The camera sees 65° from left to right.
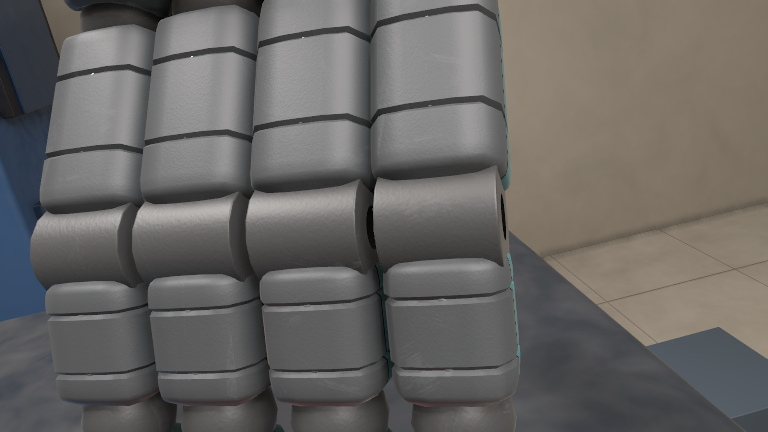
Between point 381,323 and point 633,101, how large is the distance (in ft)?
8.376

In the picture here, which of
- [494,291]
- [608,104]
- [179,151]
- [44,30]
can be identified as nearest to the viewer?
[494,291]

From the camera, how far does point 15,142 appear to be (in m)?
1.272

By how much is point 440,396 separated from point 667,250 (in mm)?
2567

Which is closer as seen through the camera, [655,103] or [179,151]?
[179,151]

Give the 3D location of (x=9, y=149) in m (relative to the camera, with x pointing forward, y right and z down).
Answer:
(1.238, -0.766, -0.136)

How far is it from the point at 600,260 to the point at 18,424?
2.345 metres

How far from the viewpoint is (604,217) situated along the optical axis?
8.411 feet

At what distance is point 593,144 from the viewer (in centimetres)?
245.5

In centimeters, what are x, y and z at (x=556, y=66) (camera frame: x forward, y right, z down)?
(233.0, 66.3, -57.5)

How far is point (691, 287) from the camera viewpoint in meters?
2.131

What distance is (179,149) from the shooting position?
137 mm

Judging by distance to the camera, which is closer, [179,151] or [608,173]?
[179,151]

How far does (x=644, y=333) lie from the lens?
1921 millimetres

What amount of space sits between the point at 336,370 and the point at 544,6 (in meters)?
2.356

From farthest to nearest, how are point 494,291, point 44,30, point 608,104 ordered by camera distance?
point 608,104 > point 44,30 > point 494,291

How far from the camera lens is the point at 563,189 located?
2.490 metres

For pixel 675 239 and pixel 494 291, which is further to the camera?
pixel 675 239

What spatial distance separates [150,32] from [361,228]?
0.261 feet

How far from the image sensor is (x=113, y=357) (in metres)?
0.140

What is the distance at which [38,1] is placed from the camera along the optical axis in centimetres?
149.6

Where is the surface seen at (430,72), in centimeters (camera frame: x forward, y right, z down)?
(12.4, 1.0, -2.9)

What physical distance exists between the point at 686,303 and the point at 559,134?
79.1 cm
